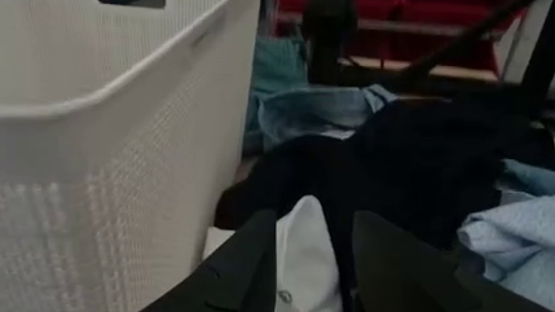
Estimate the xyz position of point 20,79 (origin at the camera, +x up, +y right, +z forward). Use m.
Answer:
(0.087, -0.294, 0.475)

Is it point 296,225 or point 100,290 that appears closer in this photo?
point 100,290

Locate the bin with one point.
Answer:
[30,115]

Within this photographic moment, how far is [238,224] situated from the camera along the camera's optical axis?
337mm

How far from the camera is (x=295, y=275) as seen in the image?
27.7 cm

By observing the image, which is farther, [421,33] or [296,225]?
[421,33]

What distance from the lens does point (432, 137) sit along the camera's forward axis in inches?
13.67

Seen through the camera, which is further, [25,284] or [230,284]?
[25,284]

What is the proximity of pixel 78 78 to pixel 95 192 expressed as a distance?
40.5 cm

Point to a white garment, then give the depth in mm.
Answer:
[307,244], 286 mm

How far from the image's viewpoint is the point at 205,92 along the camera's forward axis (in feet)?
0.87

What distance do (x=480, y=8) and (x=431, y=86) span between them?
4.475 feet

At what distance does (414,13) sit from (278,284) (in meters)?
1.83

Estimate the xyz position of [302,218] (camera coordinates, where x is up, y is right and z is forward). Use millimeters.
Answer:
(-42, 17, 284)

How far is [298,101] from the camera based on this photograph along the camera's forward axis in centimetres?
47.7

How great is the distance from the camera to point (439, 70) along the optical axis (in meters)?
0.82

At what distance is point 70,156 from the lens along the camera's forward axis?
137mm

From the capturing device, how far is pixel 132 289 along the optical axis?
0.637ft

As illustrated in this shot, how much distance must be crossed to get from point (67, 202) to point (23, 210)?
1.5 cm
